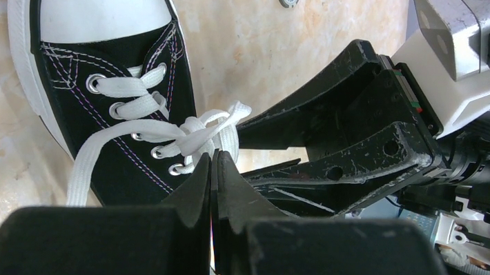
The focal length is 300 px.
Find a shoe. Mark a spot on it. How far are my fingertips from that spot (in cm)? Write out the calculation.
Where the fingertips would meet: at (216, 158), depth ≈ 14.9 cm
Shoe: at (99, 54), depth ≈ 13.1 cm
Ahead = object depth - fingertip depth = 13.1 - 14.9 = -1.8 cm
Right of the fingertips ≈ -5.2 cm
Down from the fingertips ≈ -4.8 cm
Total distance = √(ahead² + right² + down²) = √((-1.8)² + (-5.2)² + (-4.8)²) = 7.3 cm
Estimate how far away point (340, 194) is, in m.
0.188
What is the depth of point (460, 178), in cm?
19.5
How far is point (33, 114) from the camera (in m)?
0.154
